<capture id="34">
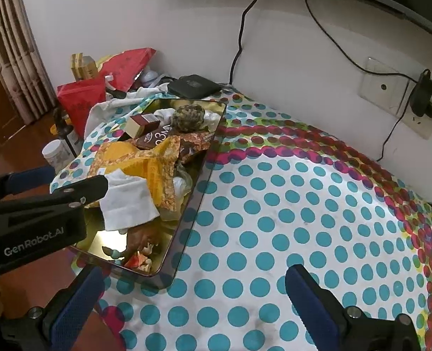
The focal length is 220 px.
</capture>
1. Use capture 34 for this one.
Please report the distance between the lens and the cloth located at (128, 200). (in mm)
215 millimetres.
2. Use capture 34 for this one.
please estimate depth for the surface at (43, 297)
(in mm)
707 millimetres.
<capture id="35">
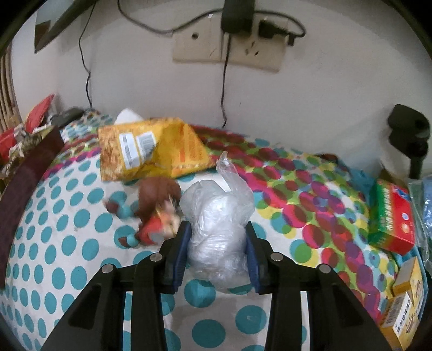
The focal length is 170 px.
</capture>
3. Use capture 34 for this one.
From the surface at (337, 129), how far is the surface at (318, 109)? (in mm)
62 millimetres.
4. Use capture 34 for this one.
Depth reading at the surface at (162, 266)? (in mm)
192 millimetres.
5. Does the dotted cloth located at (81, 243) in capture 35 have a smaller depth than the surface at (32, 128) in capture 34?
Yes.
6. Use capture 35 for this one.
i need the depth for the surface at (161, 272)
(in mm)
69 millimetres.
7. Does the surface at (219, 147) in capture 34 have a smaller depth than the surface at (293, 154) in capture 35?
No.
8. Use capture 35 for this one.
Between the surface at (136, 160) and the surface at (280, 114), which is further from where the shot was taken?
The surface at (280, 114).
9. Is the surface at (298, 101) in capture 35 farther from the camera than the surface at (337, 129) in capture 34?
No.
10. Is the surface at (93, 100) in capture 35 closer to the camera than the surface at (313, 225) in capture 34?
No.
